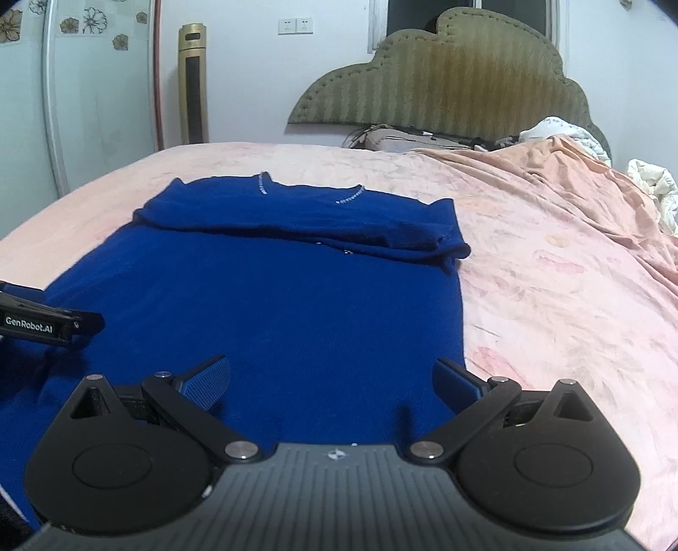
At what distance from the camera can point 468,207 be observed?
1.528 ft

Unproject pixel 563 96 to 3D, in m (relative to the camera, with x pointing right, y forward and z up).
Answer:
(1.337, 1.245, 1.105)

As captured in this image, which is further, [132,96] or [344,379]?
[132,96]

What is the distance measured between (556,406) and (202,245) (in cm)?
33.9

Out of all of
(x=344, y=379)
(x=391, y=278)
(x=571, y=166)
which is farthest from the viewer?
(x=571, y=166)

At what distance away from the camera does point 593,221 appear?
436 millimetres

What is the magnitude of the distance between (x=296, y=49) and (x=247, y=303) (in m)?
1.524

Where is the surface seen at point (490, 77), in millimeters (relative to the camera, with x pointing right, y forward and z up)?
(802, 1242, 1075)

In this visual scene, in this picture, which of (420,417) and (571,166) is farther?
(571,166)

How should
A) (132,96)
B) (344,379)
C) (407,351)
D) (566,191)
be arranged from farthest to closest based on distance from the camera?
(132,96) → (566,191) → (407,351) → (344,379)

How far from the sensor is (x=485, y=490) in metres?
0.043

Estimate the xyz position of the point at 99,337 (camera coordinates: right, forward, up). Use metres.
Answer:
(-0.188, 0.199, -0.042)

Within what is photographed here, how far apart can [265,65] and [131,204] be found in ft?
4.109

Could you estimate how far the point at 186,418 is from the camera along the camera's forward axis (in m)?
0.067

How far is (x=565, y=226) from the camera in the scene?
1.377ft

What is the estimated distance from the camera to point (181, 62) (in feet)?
3.348

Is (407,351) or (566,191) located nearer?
(407,351)

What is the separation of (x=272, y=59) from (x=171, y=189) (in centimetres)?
125.5

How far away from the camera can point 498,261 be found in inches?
13.16

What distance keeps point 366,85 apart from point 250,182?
1.175 meters

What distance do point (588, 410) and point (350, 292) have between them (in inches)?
8.57

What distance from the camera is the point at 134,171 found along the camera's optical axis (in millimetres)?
621

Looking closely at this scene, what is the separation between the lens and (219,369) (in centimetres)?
11.4
